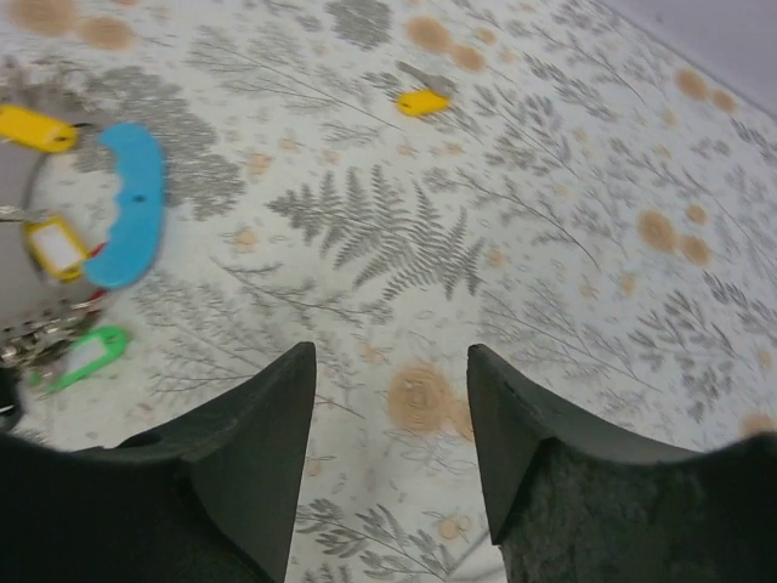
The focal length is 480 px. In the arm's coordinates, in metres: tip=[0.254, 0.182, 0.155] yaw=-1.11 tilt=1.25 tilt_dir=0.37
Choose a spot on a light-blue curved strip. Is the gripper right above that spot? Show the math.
Light-blue curved strip: pixel (128, 254)
Where the gripper would land: (333, 414)
Gap right in the picture ~ -0.123 m
Gap up in the picture ~ 0.082 m
Picture right, in the arm's axes = (cos(yaw), sin(yaw)) = (cos(-1.11), sin(-1.11)) = (0.445, -0.896)
Picture up, in the arm's axes = (-sin(yaw), cos(yaw)) = (0.896, 0.445)
Move = gap right * picture right + gap up * picture up = -0.123 * (0.445, -0.896) + 0.082 * (0.896, 0.445) = (0.019, 0.147) m
Target = tip + move = (0.254, 0.182) + (0.019, 0.147) = (0.273, 0.329) m
Distance to move = sqrt(0.019**2 + 0.147**2) = 0.148 m
Lined up (within 0.02 m)? 0.148 >= 0.02, so no
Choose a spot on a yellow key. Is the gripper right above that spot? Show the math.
Yellow key: pixel (425, 102)
Where the gripper would land: (333, 414)
Gap right in the picture ~ 0.061 m
Gap up in the picture ~ 0.243 m
Picture right, in the arm's axes = (cos(yaw), sin(yaw)) = (cos(-1.11), sin(-1.11)) = (0.445, -0.896)
Picture up, in the arm's axes = (-sin(yaw), cos(yaw)) = (0.896, 0.445)
Move = gap right * picture right + gap up * picture up = 0.061 * (0.445, -0.896) + 0.243 * (0.896, 0.445) = (0.245, 0.053) m
Target = tip + move = (0.254, 0.182) + (0.245, 0.053) = (0.499, 0.235) m
Distance to move = sqrt(0.245**2 + 0.053**2) = 0.251 m
Lined up (within 0.02 m)? 0.251 >= 0.02, so no
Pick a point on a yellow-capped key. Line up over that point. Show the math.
Yellow-capped key: pixel (26, 126)
Where the gripper would land: (333, 414)
Gap right in the picture ~ -0.195 m
Gap up in the picture ~ 0.160 m
Picture right, in the arm's axes = (cos(yaw), sin(yaw)) = (cos(-1.11), sin(-1.11)) = (0.445, -0.896)
Picture up, in the arm's axes = (-sin(yaw), cos(yaw)) = (0.896, 0.445)
Move = gap right * picture right + gap up * picture up = -0.195 * (0.445, -0.896) + 0.160 * (0.896, 0.445) = (0.057, 0.246) m
Target = tip + move = (0.254, 0.182) + (0.057, 0.246) = (0.311, 0.428) m
Distance to move = sqrt(0.057**2 + 0.246**2) = 0.253 m
Lined up before moving (within 0.02 m)? 0.253 >= 0.02, so no
